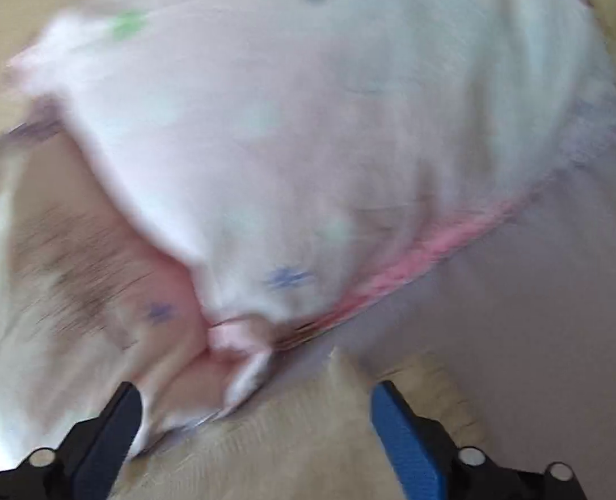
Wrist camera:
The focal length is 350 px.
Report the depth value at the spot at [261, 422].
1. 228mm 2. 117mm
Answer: 1
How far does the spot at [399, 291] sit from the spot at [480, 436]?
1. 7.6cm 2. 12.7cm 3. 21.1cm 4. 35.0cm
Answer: 2
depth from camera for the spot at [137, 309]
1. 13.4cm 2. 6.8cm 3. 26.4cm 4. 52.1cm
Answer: 3
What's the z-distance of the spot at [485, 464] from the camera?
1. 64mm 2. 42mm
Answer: 1
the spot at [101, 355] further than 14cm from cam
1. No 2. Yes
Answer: 2
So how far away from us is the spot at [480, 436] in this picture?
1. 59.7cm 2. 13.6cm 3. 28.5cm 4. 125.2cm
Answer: 2
